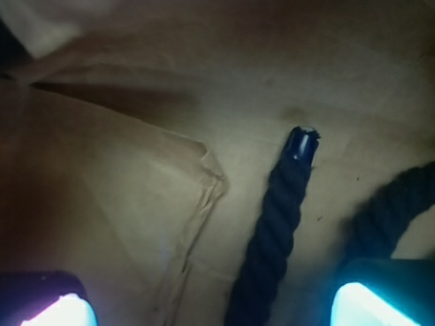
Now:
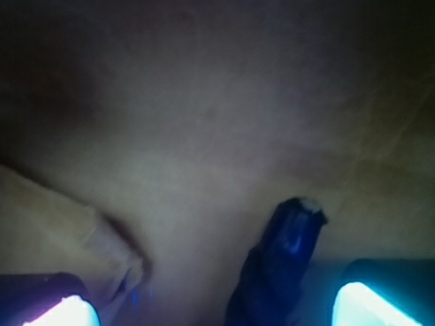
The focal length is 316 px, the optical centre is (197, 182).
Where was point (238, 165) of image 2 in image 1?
[284, 117]
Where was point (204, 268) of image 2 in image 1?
[261, 184]
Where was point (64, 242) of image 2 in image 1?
[166, 170]
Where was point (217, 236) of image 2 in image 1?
[270, 163]
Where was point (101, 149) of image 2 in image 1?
[190, 106]
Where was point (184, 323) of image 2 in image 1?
[248, 220]
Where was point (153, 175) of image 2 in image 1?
[226, 124]
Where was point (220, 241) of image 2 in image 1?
[272, 167]
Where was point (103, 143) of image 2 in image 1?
[191, 102]
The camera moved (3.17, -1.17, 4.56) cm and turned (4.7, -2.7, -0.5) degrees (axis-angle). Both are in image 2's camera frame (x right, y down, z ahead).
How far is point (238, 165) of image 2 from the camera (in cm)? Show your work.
Same point in image 1: (284, 117)
Lens distortion: small
With the camera's turn undone = (284, 117) rotated by (-4.7, 2.7, 0.5) degrees = (299, 144)
Disparity in x = 299 − 238 = 61 px
Pixels from centre = 299 − 197 = 102 px
Depth = (focal length × move right − pixels from centre × move ahead) / disparity = (316 × 3.17 − 102 × 4.56) / 61 = (1001.72 − 465.12) / 61 = 536.6 / 61 = 8.8 cm
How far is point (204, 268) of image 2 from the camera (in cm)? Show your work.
Same point in image 1: (261, 184)
Lens distortion: small
With the camera's turn undone = (261, 184) rotated by (-4.7, 2.7, 0.5) degrees = (277, 211)
Disparity in x = 277 − 204 = 73 px
Pixels from centre = 277 − 197 = 80 px
Depth = (focal length × move right − pixels from centre × move ahead) / disparity = (316 × 3.17 − 80 × 4.56) / 73 = (1001.72 − 364.8) / 73 = 636.92 / 73 = 8.7 cm
